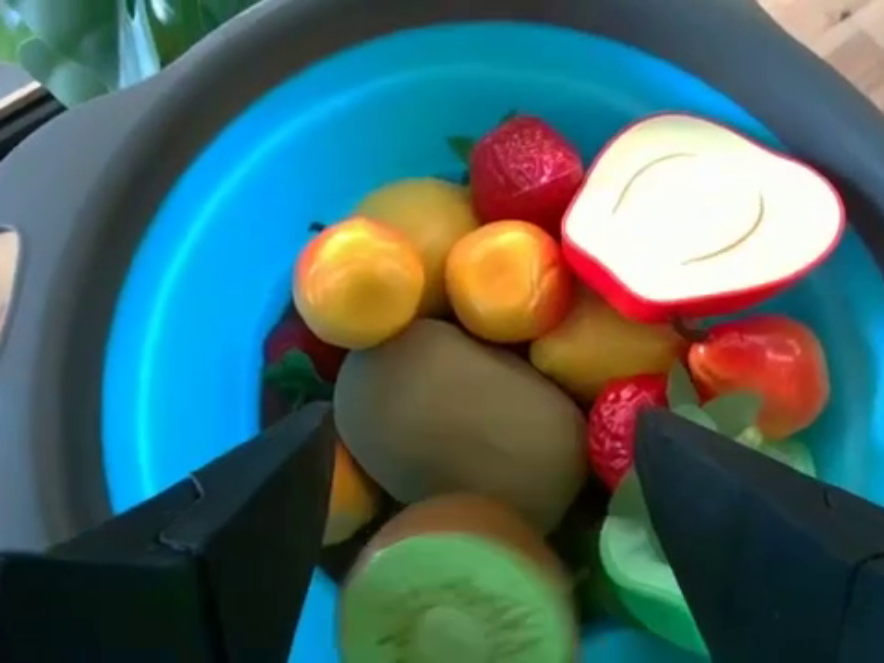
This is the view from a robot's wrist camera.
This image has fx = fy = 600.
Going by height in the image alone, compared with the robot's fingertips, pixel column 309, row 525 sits lower.
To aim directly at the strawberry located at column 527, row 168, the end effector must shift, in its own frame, up.
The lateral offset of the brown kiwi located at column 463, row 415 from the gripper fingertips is 0.2 centimetres left.
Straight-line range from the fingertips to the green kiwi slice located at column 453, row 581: 3.1 centimetres.
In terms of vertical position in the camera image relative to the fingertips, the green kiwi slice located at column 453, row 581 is further down.
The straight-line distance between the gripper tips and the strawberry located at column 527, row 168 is 7.8 centimetres.
